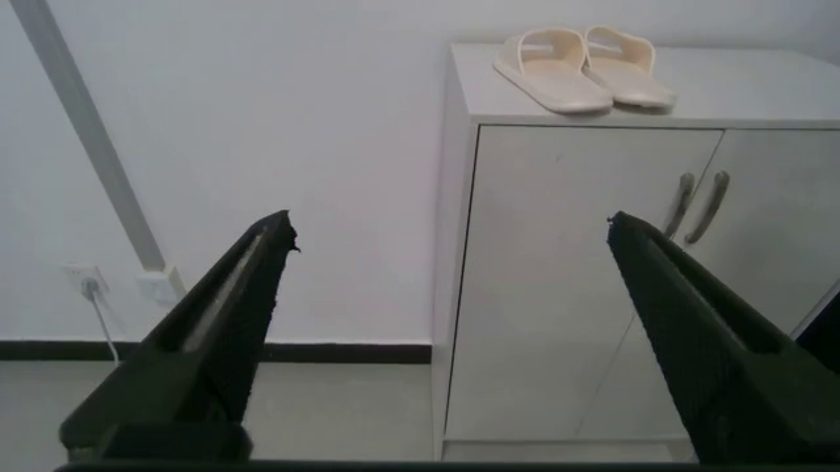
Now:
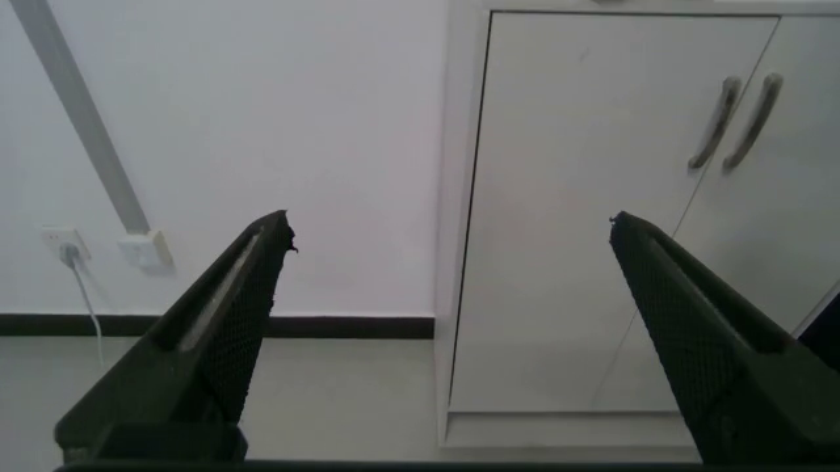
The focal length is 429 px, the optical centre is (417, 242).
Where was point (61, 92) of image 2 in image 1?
[88, 150]
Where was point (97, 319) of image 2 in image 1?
[114, 345]
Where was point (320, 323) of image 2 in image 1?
[324, 349]
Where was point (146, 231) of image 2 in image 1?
[162, 268]
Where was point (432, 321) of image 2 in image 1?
[429, 348]
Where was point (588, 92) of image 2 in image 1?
[564, 186]
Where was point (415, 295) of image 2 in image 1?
[412, 324]
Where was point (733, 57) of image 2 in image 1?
[688, 158]
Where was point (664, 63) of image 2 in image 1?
[629, 163]
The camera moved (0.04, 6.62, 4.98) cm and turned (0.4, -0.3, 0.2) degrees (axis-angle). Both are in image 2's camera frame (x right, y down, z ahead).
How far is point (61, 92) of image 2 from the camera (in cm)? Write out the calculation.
Same point in image 1: (88, 150)
Lens distortion: small
Without the rotation = (88, 150) rotated by (-0.4, 0.3, -0.2) degrees = (92, 155)
Parallax in y = 155 - 92 = 63 px
Pixels from centre = 155 - 242 = -87 px
Depth = (focal length * move down - pixels from centre * move ahead) / parallax = (429 * 6.62 - (-87) * 4.98) / 63 = (2839.98 - (-433.26)) / 63 = 3273.24 / 63 = 52.0 cm
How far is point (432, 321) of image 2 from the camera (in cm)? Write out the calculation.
Same point in image 1: (429, 348)
Lens distortion: small
Without the rotation = (429, 348) rotated by (-0.4, 0.3, -0.2) degrees = (432, 351)
Parallax in y = 351 - 321 = 30 px
Pixels from centre = 351 - 242 = 109 px
Depth = (focal length * move down - pixels from centre * move ahead) / parallax = (429 * 6.62 - 109 * 4.98) / 30 = (2839.98 - 542.82) / 30 = 2297.16 / 30 = 76.6 cm
